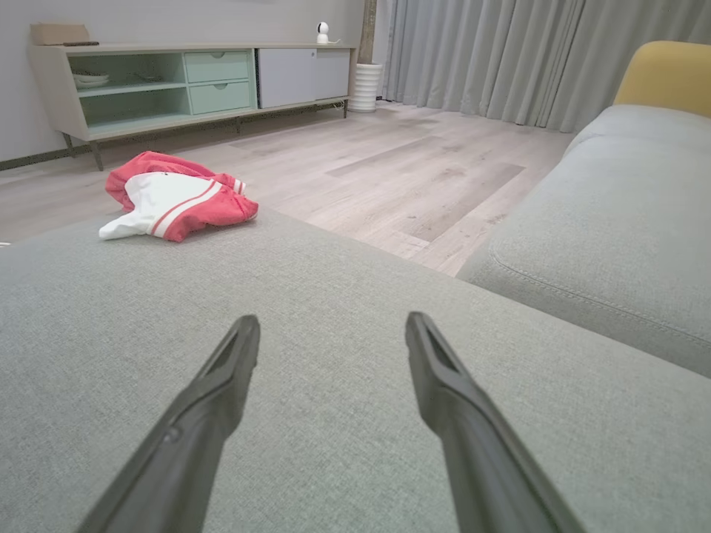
At what distance from the camera does the spot at pixel (x=275, y=88) appear? -> 233 cm
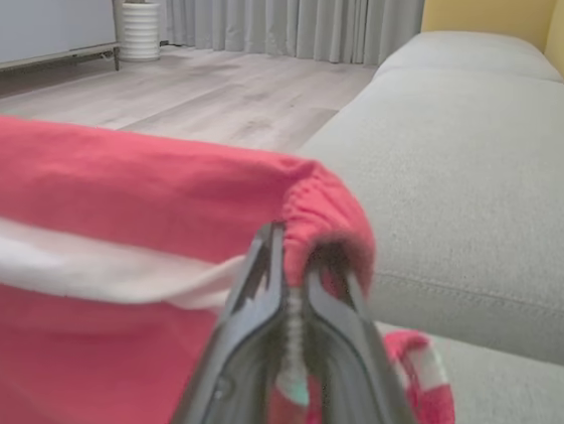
At what distance from the camera does the spot at pixel (x=462, y=45) appear? -> 184 cm
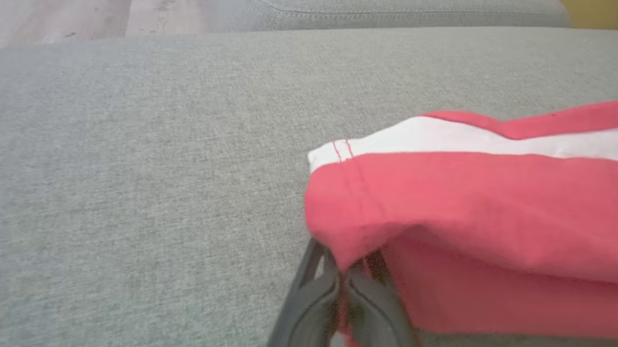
At what distance from the camera does the spot at pixel (x=595, y=116) appear? -> 17 cm
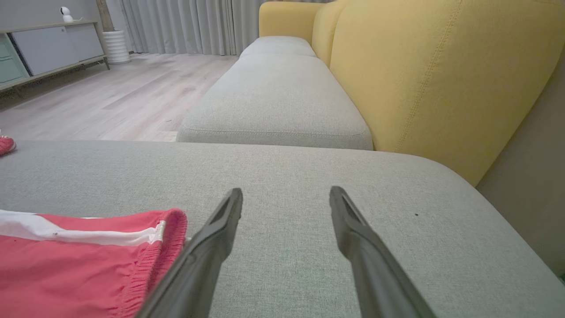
At what distance from the camera does the spot at pixel (x=251, y=190) appear? -> 31 cm
